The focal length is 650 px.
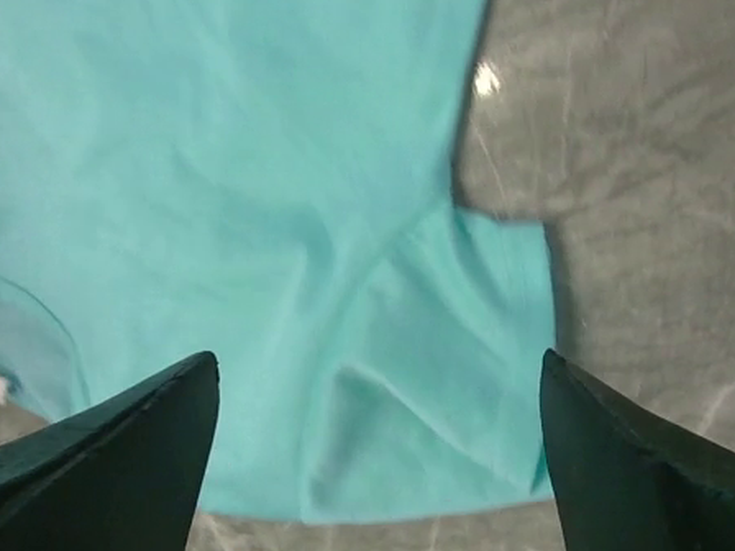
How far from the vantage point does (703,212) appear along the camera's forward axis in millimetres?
213

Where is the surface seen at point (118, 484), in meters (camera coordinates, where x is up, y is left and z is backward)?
(-0.032, 0.038, -0.098)

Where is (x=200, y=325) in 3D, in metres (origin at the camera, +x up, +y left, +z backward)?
(-0.025, 0.081, -0.319)

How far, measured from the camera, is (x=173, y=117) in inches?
11.79

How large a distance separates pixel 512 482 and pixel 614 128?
147 millimetres

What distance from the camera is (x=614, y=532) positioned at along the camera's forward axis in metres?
0.094

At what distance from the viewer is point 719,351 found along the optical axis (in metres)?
0.220

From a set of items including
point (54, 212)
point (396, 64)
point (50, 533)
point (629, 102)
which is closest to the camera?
point (50, 533)

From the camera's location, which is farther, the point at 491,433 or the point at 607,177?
the point at 491,433

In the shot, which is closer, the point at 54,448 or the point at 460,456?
the point at 54,448

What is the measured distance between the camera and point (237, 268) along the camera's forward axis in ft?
0.990

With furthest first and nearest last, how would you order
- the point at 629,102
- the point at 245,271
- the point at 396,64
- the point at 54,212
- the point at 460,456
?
the point at 54,212 → the point at 245,271 → the point at 460,456 → the point at 396,64 → the point at 629,102

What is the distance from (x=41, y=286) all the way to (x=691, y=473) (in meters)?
0.360

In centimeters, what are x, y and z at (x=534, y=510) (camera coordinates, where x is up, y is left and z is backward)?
(-9.8, -6.9, -26.3)

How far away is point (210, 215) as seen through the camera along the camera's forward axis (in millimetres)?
302

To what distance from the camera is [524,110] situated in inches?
9.13

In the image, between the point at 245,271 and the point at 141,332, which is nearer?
the point at 245,271

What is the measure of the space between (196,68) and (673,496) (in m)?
0.269

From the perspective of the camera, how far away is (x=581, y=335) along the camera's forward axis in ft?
0.786

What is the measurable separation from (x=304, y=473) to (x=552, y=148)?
18.9 cm

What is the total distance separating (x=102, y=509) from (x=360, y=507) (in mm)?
224

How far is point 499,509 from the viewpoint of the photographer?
270 millimetres

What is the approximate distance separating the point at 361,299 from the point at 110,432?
0.184 m
